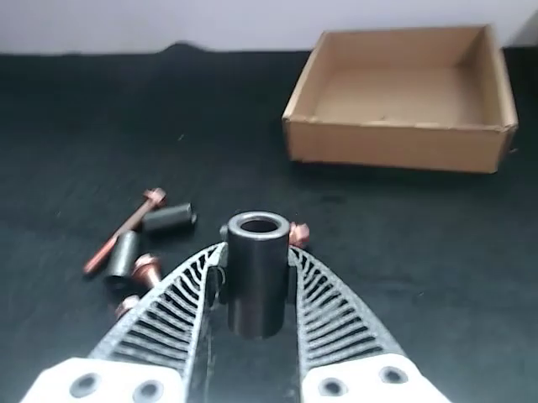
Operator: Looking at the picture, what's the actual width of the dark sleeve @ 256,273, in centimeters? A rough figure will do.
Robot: about 2 cm
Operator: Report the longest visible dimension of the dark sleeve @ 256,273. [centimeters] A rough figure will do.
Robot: about 4 cm
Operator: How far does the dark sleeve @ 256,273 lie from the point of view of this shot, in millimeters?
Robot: about 116 mm
